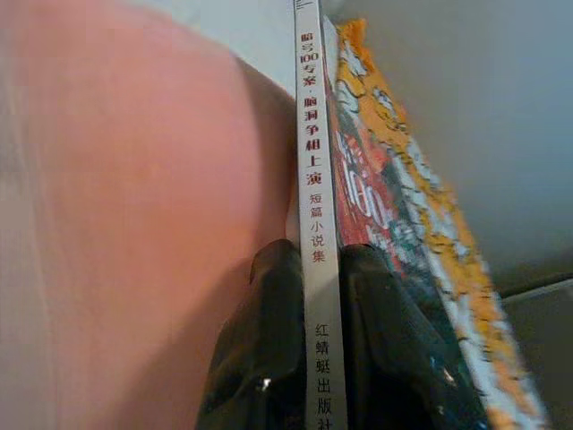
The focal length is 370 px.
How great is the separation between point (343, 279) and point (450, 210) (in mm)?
1083

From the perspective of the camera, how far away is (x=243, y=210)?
106 millimetres

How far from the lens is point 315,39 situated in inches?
5.05

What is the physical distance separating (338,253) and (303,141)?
38 millimetres

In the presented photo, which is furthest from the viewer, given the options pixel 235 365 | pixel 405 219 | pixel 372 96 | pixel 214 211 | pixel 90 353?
pixel 372 96

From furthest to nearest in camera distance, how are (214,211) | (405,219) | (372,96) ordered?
(372,96) → (405,219) → (214,211)

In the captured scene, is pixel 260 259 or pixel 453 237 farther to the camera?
pixel 453 237

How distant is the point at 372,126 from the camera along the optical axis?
79.6 cm

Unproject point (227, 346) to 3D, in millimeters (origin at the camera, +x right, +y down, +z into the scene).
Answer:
(-11, 23, 64)

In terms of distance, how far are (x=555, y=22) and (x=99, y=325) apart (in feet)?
4.03

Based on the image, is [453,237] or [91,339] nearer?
[91,339]

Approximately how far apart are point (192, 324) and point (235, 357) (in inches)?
1.12

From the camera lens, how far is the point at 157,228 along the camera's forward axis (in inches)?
4.10

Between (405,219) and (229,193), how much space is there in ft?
0.39

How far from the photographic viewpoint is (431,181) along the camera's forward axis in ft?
3.38

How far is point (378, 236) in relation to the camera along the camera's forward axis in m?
0.14

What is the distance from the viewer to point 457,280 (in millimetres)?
783

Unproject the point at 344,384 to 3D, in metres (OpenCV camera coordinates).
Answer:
(0.011, 0.032, 0.069)

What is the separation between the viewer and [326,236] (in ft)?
0.28

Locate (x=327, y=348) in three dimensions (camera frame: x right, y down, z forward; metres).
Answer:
(0.008, 0.026, 0.071)

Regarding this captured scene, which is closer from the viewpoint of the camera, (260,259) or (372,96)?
(260,259)

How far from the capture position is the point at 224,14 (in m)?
0.52

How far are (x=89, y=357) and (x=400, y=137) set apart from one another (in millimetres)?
956
